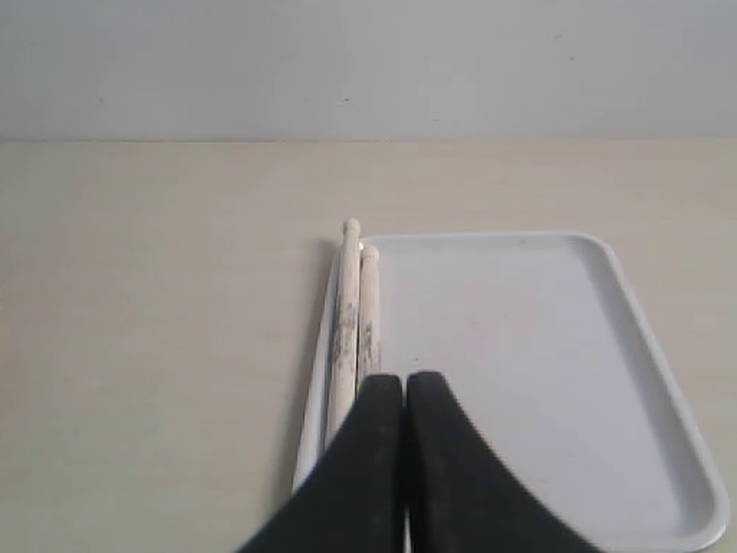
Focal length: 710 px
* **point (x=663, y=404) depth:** 14.7 in
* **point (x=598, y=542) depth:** 12.2 in
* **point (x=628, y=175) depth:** 23.0 in
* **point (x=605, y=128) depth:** 25.1 in
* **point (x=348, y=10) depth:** 23.2 in
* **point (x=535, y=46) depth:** 23.3 in
